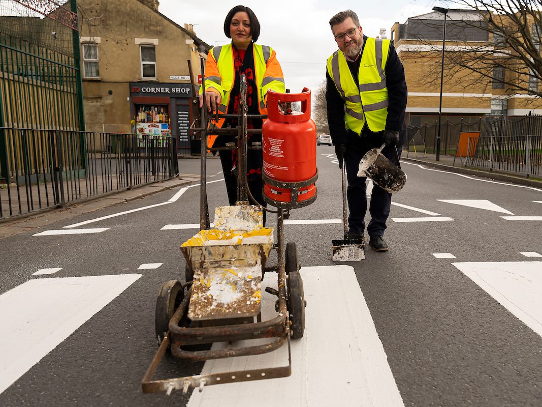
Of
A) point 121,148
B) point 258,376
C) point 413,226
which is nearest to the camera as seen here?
point 258,376

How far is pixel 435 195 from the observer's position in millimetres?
8694

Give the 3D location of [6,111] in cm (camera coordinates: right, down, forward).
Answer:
(-612, -212, 1021)

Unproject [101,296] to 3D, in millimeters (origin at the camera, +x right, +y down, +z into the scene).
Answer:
(-1267, 692, 3289)

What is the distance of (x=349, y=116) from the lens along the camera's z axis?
436 cm

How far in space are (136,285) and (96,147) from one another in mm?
6665

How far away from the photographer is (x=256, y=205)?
116 inches

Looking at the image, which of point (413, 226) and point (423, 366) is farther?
point (413, 226)

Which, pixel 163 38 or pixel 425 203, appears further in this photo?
pixel 163 38

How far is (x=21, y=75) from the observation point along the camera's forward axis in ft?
34.7

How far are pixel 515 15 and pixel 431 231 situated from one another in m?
15.9

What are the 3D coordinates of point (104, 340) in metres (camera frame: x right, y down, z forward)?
(-0.96, 0.79, 2.55)

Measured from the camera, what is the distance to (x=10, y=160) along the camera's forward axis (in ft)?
30.2

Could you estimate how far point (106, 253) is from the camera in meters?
4.58

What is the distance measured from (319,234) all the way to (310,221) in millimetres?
768

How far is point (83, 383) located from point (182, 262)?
200 cm

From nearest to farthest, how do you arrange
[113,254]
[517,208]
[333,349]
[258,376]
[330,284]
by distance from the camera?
1. [258,376]
2. [333,349]
3. [330,284]
4. [113,254]
5. [517,208]

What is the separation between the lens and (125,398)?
198cm

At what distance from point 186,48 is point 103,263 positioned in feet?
82.8

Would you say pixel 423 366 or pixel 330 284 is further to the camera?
pixel 330 284

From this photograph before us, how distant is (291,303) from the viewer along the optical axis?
2.36 metres

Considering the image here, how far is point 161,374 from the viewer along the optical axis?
214cm

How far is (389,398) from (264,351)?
23.1 inches
